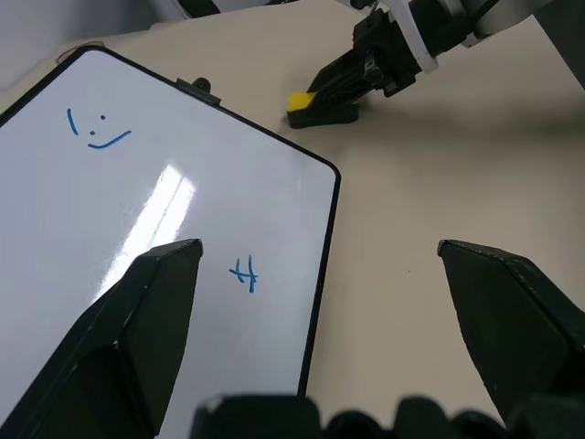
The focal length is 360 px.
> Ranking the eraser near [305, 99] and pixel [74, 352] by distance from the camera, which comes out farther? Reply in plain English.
Of the pair the eraser near [305, 99] and pixel [74, 352], the one farther out is the eraser near [305, 99].
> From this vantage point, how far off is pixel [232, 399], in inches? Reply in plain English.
The distance from the camera to pixel [232, 399] is 2.0 in.
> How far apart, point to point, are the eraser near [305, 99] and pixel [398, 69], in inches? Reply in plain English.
A string stretched from the eraser near [305, 99] to pixel [398, 69] would measure 3.6 in.
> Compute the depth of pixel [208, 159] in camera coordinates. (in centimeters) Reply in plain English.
The depth of pixel [208, 159] is 23.0 cm.
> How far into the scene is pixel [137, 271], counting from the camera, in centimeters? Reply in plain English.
In camera coordinates, pixel [137, 271] has a depth of 7.3 cm.
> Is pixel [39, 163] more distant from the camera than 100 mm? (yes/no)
Yes.
